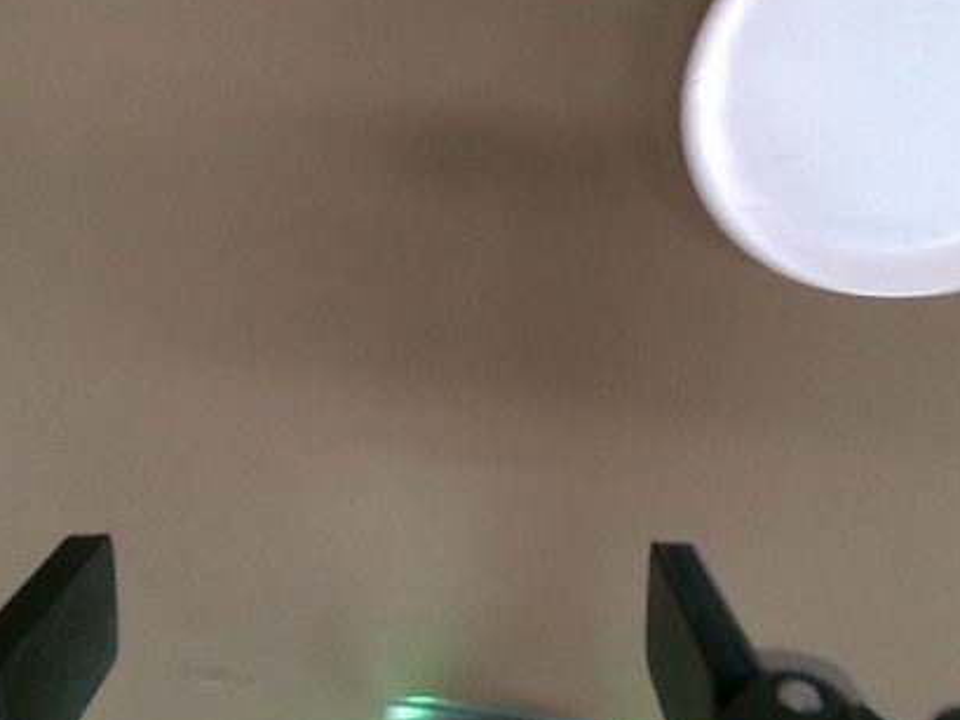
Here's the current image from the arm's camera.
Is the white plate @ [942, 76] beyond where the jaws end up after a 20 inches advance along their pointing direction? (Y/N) N
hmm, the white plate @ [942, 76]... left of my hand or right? right
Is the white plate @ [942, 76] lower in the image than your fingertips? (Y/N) N
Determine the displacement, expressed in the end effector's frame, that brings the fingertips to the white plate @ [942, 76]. right: 8.3 inches, up: 3.9 inches, forward: 8.2 inches
